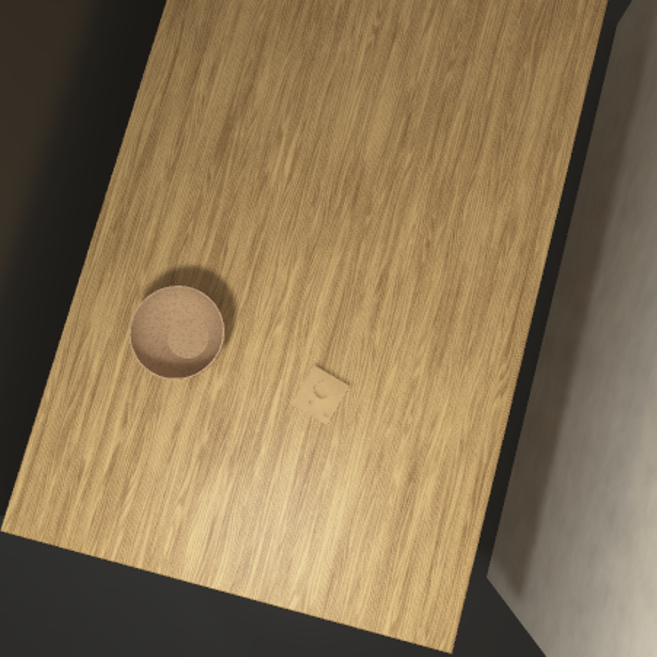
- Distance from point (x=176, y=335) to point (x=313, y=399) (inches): 9.9 inches
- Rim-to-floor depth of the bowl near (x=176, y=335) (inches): 2.8 inches
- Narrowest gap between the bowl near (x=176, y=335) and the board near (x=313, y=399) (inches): 5.5 inches
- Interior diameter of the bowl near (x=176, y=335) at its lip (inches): 5.6 inches
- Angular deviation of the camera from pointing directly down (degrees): 8 degrees
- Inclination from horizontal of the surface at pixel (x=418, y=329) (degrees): 0 degrees
